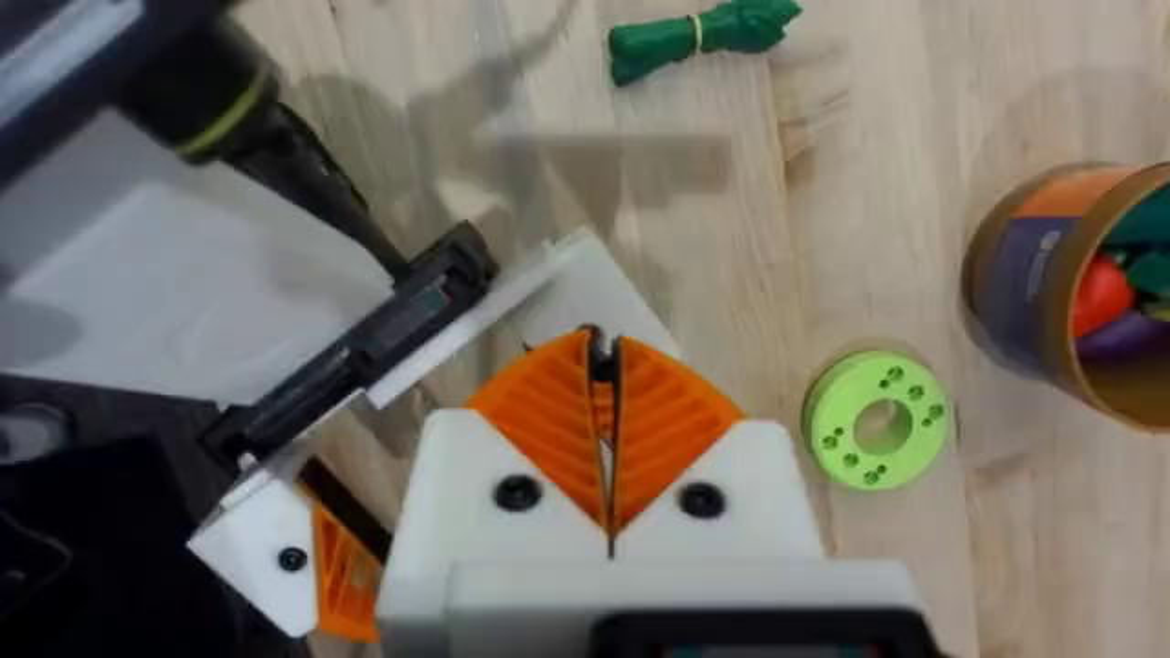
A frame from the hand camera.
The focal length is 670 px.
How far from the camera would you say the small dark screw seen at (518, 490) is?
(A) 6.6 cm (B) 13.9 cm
B

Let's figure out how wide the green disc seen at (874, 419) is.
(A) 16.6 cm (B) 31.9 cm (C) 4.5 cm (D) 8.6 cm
D

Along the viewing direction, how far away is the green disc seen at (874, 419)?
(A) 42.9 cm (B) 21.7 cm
A

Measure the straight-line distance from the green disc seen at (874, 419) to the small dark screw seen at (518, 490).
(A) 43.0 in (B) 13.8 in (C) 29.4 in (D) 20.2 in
B

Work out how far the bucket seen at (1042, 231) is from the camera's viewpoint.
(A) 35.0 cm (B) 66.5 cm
A

